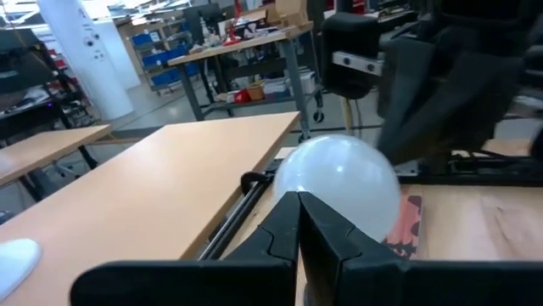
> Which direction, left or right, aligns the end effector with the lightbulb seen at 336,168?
right
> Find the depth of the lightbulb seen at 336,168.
13.2 cm
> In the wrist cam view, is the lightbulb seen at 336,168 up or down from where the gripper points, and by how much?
up: 0.4 cm
